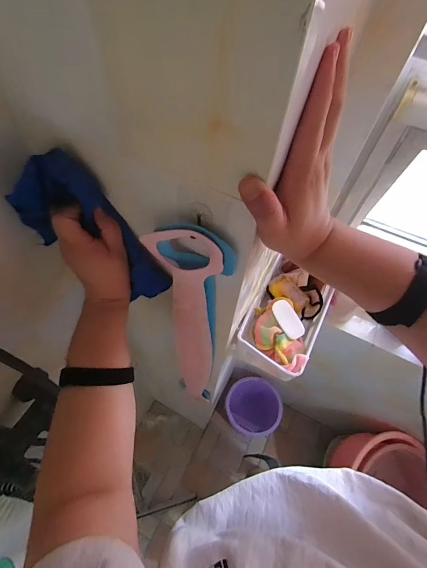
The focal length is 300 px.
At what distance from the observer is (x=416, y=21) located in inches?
13.97

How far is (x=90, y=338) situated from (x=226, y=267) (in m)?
0.208

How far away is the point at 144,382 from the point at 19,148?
1.489 metres

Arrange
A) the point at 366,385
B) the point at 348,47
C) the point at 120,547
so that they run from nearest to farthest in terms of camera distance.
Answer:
the point at 348,47 → the point at 120,547 → the point at 366,385

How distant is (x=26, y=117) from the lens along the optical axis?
0.334 metres

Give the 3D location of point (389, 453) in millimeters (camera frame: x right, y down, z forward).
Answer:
(733, 708, 1243)

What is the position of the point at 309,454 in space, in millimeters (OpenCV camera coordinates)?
(515, 912, 1593)

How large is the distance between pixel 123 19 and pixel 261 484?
56.7 centimetres

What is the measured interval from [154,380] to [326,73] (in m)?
1.652

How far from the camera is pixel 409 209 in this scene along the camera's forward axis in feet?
4.172

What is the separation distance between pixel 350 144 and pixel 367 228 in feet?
1.901

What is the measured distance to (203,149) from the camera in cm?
24.1

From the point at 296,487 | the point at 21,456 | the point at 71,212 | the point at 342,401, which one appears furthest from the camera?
the point at 342,401

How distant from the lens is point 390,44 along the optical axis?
0.386 m

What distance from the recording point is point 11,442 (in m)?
0.499

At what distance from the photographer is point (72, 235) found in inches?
13.96

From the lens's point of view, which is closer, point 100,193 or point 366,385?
point 100,193

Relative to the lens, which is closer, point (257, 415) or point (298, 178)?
point (298, 178)

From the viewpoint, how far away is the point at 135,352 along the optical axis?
1.646m

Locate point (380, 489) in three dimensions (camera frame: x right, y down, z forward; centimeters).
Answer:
(20.1, 24.9, 36.0)

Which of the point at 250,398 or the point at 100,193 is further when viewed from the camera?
the point at 250,398

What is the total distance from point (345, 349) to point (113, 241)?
935 mm

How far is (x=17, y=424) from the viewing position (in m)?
0.512
